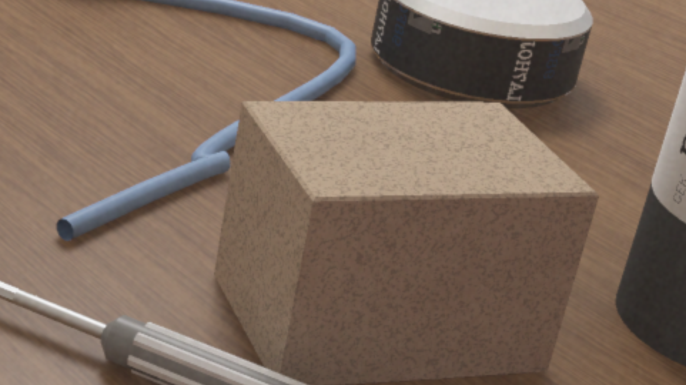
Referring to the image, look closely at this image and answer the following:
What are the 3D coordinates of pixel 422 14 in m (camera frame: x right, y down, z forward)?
(0.030, -0.068, 0.546)

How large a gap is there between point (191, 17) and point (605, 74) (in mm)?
177

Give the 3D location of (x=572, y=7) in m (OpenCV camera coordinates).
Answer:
(0.091, -0.073, 0.570)

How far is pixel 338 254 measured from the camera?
0.35 metres

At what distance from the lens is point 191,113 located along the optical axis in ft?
1.65

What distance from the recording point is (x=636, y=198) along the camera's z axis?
0.50 meters

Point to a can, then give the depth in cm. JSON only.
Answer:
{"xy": [481, 32], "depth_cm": 53.8}

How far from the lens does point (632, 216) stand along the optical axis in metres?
0.49

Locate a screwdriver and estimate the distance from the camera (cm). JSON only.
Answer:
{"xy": [230, 384], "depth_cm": 34.1}

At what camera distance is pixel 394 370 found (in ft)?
1.22

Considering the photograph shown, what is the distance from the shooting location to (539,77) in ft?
1.81

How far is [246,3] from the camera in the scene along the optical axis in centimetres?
59.3

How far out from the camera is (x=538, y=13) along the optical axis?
55.7 cm

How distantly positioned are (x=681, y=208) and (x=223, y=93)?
0.19m
